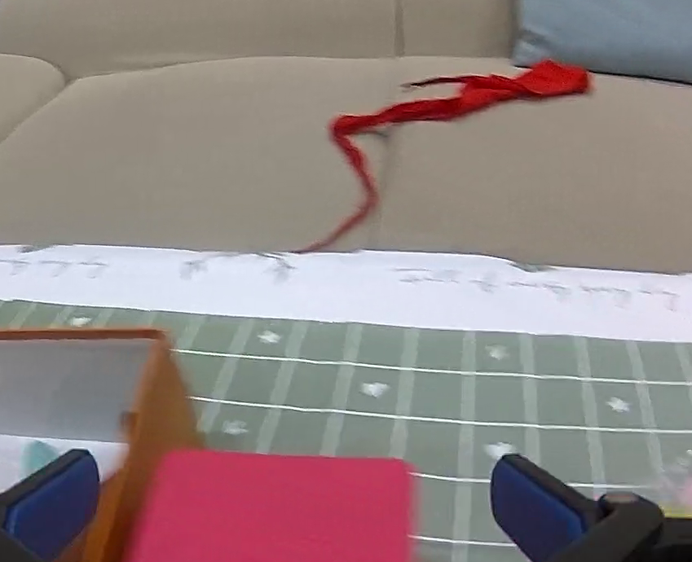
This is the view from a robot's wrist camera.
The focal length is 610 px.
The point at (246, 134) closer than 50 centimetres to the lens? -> No
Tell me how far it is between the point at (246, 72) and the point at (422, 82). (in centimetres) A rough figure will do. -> 33
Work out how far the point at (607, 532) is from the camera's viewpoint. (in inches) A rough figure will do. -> 3
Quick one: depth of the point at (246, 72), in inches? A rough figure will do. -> 40
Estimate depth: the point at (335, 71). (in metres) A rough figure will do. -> 0.99
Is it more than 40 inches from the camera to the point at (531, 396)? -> No
